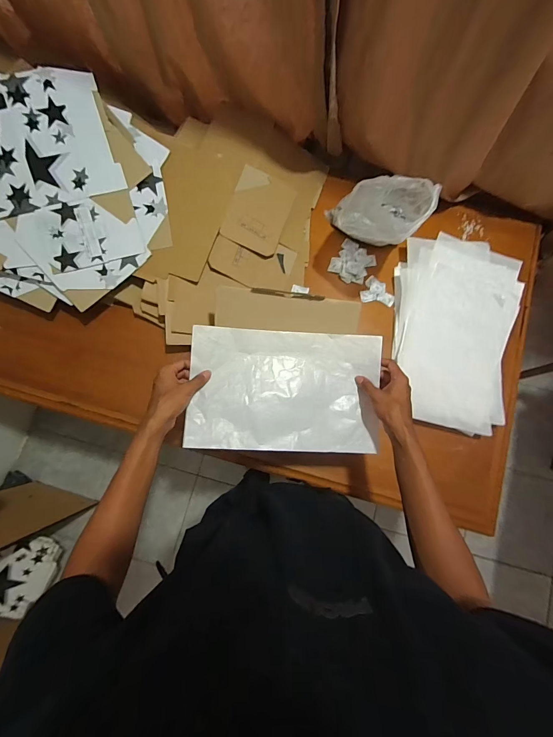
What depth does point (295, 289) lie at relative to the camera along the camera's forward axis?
2.579ft

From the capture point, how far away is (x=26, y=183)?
0.678m

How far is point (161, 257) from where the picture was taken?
721 millimetres

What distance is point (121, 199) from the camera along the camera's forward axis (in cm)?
71.0

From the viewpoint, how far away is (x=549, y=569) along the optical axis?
1327mm

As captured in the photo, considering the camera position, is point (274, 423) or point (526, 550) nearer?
point (274, 423)

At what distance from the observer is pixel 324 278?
2.629ft

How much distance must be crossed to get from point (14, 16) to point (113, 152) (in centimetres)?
39.8

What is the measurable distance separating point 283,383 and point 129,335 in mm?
430

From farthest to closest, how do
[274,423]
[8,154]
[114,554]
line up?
[8,154] → [274,423] → [114,554]

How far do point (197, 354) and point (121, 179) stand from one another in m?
0.460

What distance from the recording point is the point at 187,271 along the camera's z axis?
0.721 m

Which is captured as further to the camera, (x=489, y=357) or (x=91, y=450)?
(x=91, y=450)

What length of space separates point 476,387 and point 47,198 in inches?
40.41

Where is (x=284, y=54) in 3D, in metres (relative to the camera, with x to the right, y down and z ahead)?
(0.015, -0.592, 0.609)

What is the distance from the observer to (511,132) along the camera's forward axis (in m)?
0.614

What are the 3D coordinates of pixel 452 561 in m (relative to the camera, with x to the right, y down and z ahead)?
(0.227, 0.249, 0.417)

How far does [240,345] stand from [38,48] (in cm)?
92.0

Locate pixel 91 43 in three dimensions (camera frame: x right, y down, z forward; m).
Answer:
(-0.413, -0.723, 0.720)

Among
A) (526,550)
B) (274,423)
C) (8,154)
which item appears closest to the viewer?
(274,423)

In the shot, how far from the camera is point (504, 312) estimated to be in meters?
0.769

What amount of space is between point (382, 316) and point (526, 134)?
1.368ft

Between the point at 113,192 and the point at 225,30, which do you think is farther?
the point at 113,192
